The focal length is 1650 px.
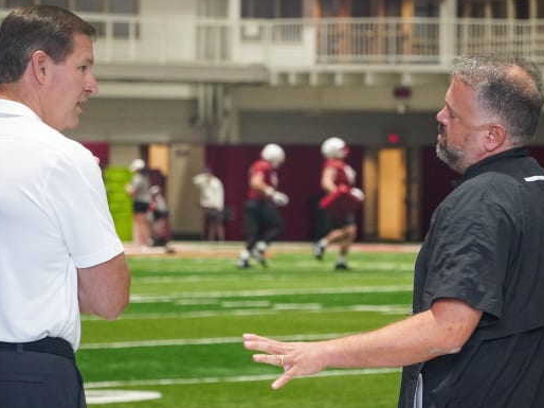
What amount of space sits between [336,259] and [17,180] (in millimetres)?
25519

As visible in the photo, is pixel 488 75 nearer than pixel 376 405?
Yes

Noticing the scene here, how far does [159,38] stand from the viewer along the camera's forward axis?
40.4 metres

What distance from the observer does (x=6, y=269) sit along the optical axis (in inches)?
152

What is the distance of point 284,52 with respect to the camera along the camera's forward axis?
41144mm

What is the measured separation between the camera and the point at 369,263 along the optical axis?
28.0 metres

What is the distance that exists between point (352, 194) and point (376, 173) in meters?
17.4

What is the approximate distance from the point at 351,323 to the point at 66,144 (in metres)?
12.0

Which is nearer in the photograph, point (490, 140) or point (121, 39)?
point (490, 140)

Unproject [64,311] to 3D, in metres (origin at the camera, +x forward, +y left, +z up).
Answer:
(3.90, 0.49, -0.25)

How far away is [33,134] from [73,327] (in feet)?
1.55

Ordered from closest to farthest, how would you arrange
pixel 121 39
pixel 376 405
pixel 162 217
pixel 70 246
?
pixel 70 246 → pixel 376 405 → pixel 162 217 → pixel 121 39

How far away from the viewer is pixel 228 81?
38.8m

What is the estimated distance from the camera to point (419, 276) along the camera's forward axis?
3986mm

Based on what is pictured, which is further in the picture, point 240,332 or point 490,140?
point 240,332

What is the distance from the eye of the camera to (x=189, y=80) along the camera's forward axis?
3849 cm

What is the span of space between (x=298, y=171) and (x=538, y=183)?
120ft

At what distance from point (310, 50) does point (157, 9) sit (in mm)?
3986

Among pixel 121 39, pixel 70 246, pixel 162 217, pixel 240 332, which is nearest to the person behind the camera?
pixel 70 246

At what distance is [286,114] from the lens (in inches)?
1655

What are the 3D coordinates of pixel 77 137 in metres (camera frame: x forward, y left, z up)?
(40.83, 4.82, 1.66)

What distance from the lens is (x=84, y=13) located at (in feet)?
134

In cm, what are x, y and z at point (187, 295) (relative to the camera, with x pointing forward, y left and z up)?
(1981, 101, -110)
